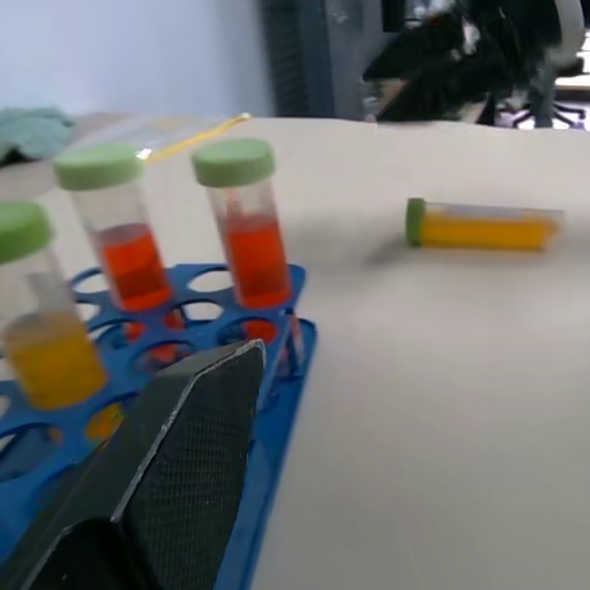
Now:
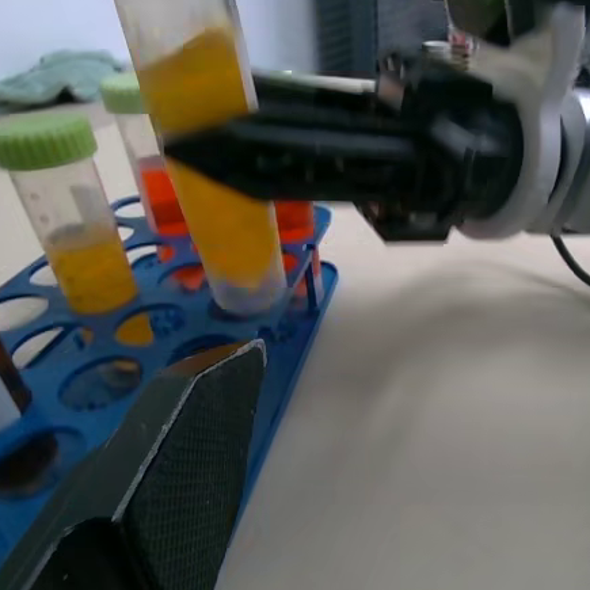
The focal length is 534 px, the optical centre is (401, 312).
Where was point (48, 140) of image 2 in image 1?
[0, 235]
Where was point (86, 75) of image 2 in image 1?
[34, 133]
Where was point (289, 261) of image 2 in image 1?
[268, 331]
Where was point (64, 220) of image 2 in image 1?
[19, 312]
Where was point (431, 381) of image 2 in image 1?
[427, 444]
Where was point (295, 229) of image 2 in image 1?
[271, 294]
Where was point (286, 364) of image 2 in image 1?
[273, 439]
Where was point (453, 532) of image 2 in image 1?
out of view
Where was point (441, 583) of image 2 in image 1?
out of view
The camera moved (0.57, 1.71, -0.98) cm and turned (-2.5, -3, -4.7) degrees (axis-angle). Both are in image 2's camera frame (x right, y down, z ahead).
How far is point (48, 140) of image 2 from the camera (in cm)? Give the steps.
In image 1: (0, 235)
Lens distortion: too large to triangulate
Depth ~ 17.6 cm
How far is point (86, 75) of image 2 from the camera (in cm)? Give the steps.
In image 1: (34, 133)
Lens distortion: too large to triangulate
Depth ~ 63.1 cm
